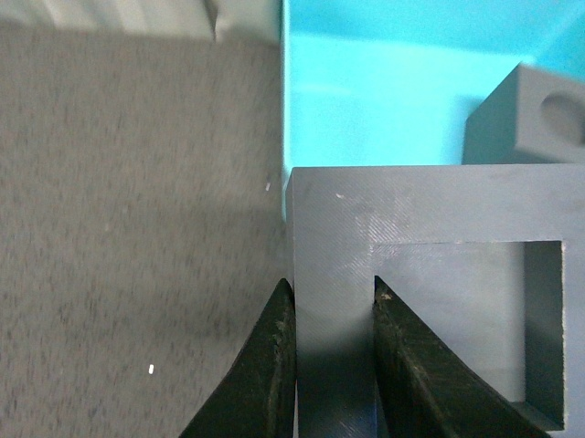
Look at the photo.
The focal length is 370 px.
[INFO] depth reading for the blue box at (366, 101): 14.5 inches.
